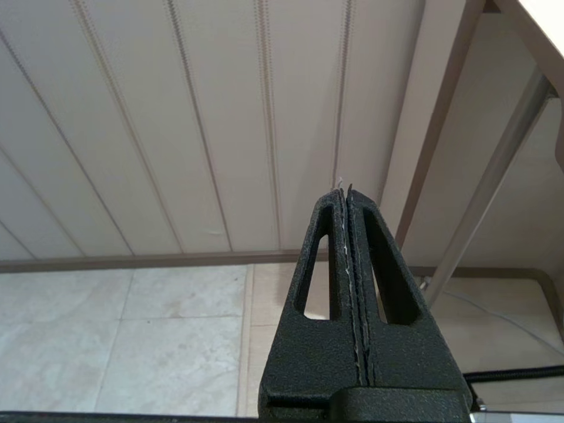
(1) Q: distance between the surface at [442, 148] and the surface at [385, 138] in millimetres? Answer in JSON.
Solution: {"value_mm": 116}
(2) Tell me the depth offset from the surface at [457, 75] to the surface at [123, 271]. [millimetres] Answer in JSON.
Solution: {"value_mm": 643}
(3) When you look at this picture and think about how far things are from the camera, which would you say is nearer, the surface at [227, 61] or the surface at [385, 138]? Answer in JSON.
Solution: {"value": "surface at [227, 61]"}
(4) I'm trying to tell which is farther from the camera, the surface at [76, 276] or the surface at [442, 148]. Answer in JSON.
Solution: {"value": "surface at [76, 276]"}
